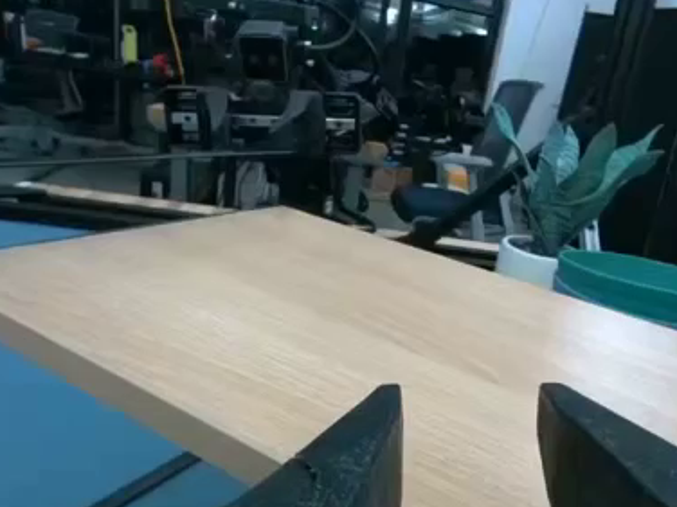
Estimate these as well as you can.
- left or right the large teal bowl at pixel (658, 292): right
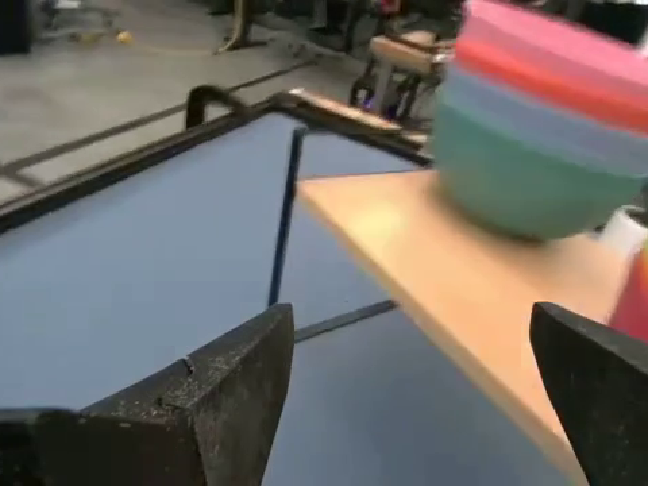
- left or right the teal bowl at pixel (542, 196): right
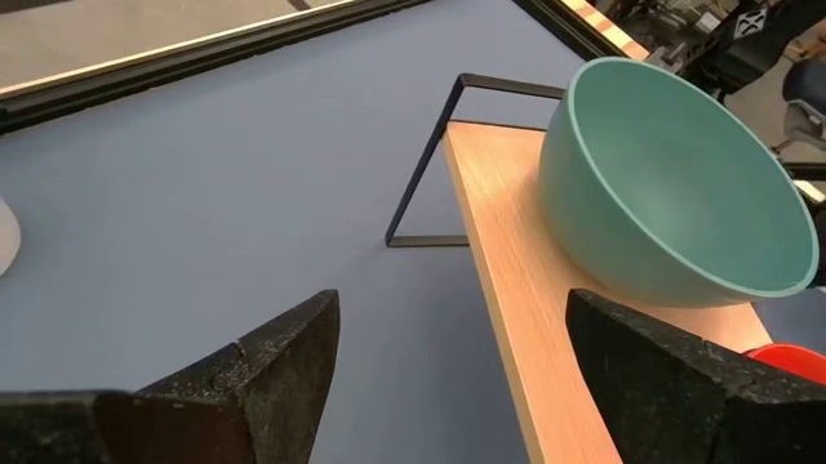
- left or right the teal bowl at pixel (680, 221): right
